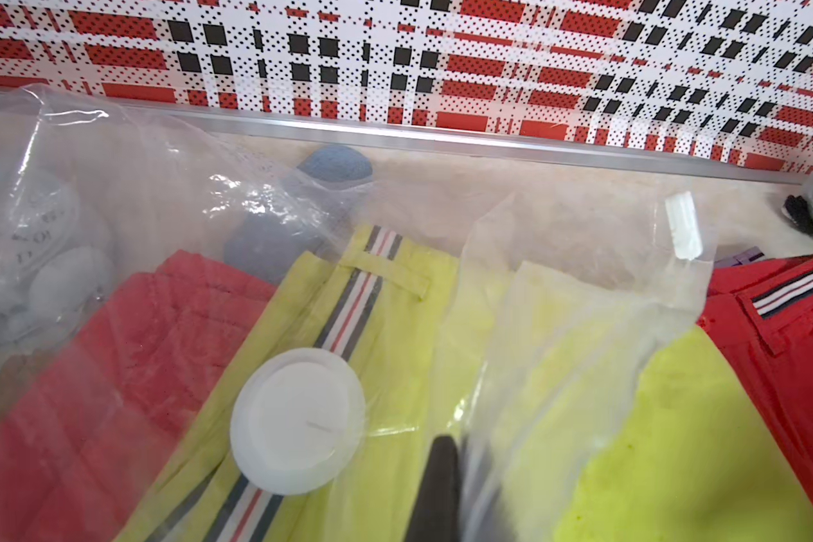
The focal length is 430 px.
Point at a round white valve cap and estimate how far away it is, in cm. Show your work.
Pixel: (297, 416)
Edges: (231, 421), (364, 421)
Apparent size = 364 - 231 = 133 px
Real size ≈ 5.7 cm
Distance = focal length * real size / apparent size = 430 * 5.7 / 133 = 18.4 cm
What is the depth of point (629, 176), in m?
0.55
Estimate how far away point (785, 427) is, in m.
0.33
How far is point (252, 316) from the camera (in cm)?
24.5
